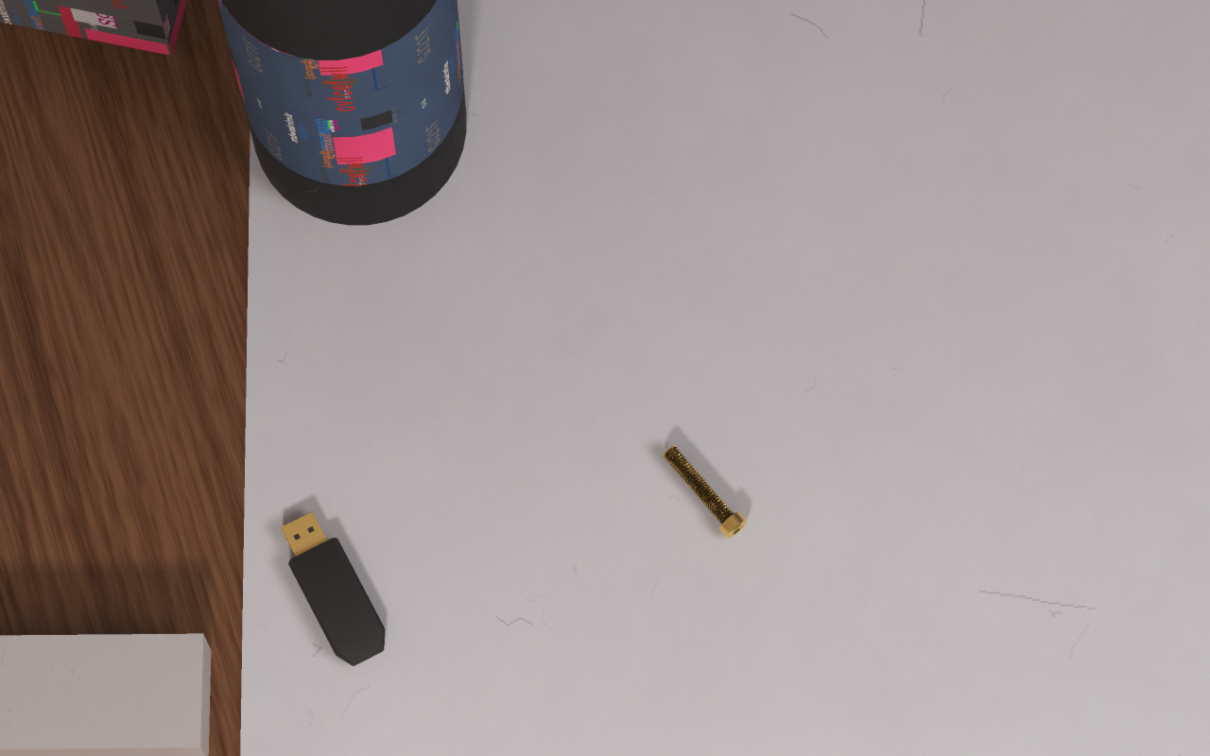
- the spot at pixel (119, 645) camera distance: 111.8 cm
- the bolt located at (705, 493) camera distance: 115.3 cm
- the USB stick located at (334, 592) camera distance: 114.0 cm
- the spot at pixel (102, 743) camera distance: 110.8 cm
- the spot at pixel (104, 517) camera distance: 115.7 cm
- the spot at pixel (579, 323) camera distance: 117.8 cm
- the spot at pixel (207, 9) distance to camera: 121.3 cm
- depth to the spot at pixel (453, 744): 113.3 cm
